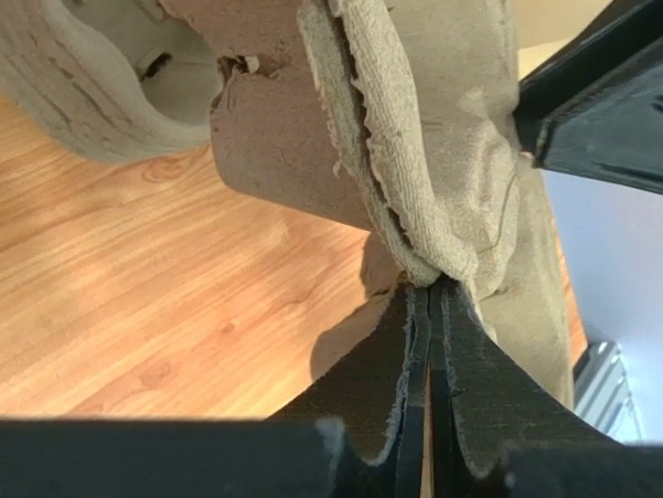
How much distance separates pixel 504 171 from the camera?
0.538ft

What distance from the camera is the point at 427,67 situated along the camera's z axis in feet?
0.585

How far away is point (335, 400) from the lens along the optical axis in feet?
0.276

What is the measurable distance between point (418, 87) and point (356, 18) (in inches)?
2.55

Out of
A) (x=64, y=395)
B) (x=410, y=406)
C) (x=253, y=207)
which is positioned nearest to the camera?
(x=410, y=406)

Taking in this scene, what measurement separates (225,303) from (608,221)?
0.461m

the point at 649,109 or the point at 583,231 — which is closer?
the point at 649,109

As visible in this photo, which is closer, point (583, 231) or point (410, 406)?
point (410, 406)

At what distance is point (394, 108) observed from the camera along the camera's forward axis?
121 mm

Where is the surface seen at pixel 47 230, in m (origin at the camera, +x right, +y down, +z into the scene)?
(-0.130, -0.010, 0.355)

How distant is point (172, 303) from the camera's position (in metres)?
0.401

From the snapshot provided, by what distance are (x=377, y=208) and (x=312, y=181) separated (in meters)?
0.030

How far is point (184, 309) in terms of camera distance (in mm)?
407

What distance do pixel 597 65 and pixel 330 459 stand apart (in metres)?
0.183

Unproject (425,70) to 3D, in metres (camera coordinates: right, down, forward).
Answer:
(0.024, -0.045, 0.178)

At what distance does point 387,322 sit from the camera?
112 mm

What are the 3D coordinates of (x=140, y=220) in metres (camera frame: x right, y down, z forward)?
(-0.097, -0.016, 0.390)

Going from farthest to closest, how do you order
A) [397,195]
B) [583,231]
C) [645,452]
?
[583,231]
[397,195]
[645,452]

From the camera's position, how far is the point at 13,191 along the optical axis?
345 mm

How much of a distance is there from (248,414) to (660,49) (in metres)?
0.328

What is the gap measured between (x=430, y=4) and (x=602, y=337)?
0.731 meters

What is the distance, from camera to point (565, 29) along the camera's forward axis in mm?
443
